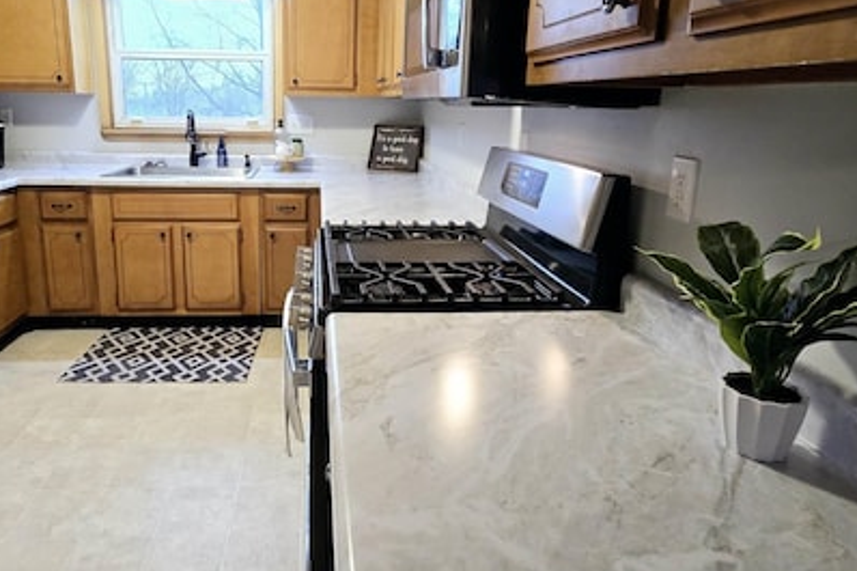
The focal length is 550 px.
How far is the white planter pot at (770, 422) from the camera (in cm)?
66.2
